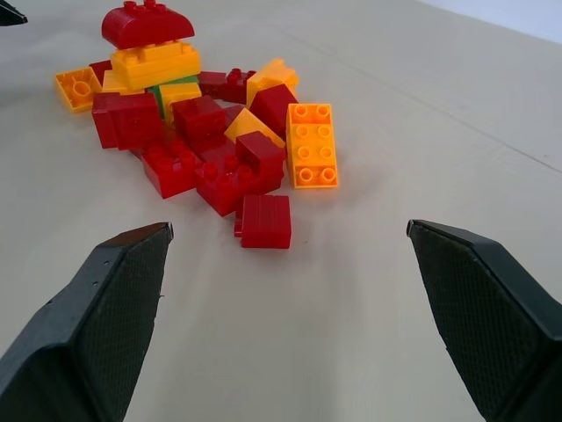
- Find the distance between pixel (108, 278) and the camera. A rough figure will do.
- about 7 centimeters
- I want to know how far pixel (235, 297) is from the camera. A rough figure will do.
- about 18 centimeters
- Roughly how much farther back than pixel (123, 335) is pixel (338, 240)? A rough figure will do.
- about 14 centimeters
